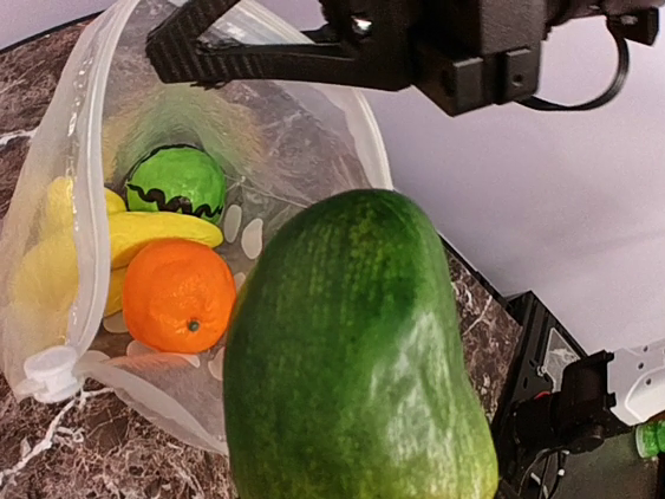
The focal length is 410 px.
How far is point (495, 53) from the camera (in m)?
0.089
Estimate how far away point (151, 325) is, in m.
0.206
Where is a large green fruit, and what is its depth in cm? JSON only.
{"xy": [360, 446], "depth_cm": 6.0}
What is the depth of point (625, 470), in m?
0.546
